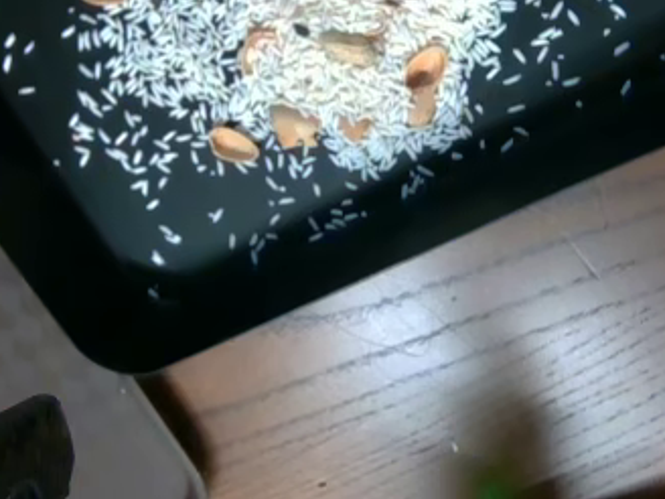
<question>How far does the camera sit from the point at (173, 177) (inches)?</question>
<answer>It's roughly 10.7 inches from the lens.</answer>
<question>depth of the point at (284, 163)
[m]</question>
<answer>0.260 meters or so.</answer>
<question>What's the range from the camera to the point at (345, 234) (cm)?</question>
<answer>I'd estimate 26.5 centimeters.</answer>
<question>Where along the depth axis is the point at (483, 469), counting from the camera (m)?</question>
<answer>Looks like 0.309 meters.</answer>
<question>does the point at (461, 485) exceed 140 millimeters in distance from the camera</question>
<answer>yes</answer>
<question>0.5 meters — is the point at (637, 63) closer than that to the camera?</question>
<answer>yes</answer>
